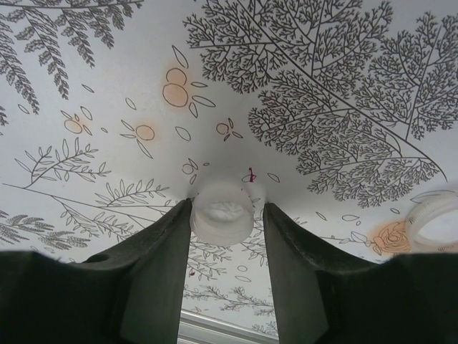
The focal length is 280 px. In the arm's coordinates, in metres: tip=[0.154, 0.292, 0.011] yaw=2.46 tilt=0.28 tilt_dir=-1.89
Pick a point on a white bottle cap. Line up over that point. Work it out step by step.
White bottle cap: pixel (222, 215)
Where the gripper would land: (227, 207)
Gap right in the image ~ -0.002 m
Gap up in the image ~ 0.002 m
Image right, in the arm's axes = (cos(yaw), sin(yaw)) = (cos(2.46), sin(2.46)) = (-0.777, 0.630)
Image up, in the arm's axes = (-sin(yaw), cos(yaw)) = (-0.630, -0.777)
Move = gap right * image right + gap up * image up = -0.002 * (-0.777, 0.630) + 0.002 * (-0.630, -0.777) = (0.000, -0.003) m
Goal = tip + move = (0.154, 0.292) + (0.000, -0.003) = (0.154, 0.289) m
Length of the move = sqrt(0.000**2 + (-0.003)**2) = 0.003 m
Lined up before moving (within 0.02 m)? 0.003 < 0.02, so yes
